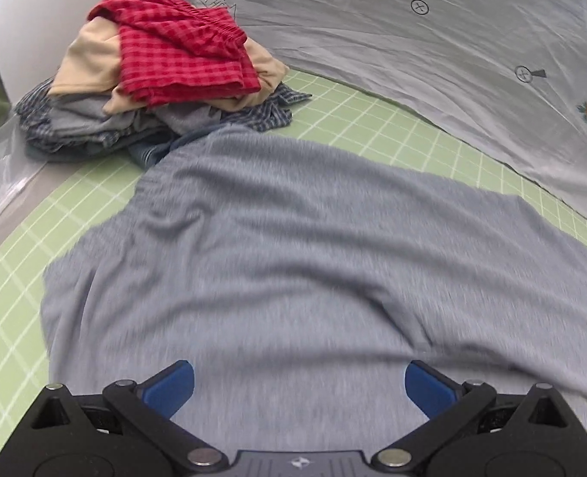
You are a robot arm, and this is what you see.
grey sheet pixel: (472, 61)
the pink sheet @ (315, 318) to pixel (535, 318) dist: Not in the image
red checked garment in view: Yes
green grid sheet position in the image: (407, 134)
